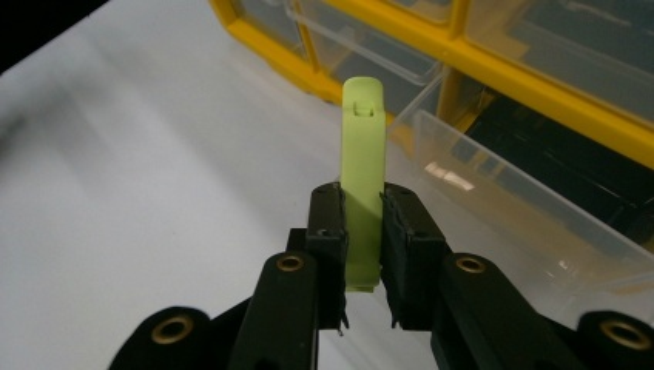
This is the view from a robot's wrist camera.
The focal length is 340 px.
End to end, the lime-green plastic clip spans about 5.9 centimeters.
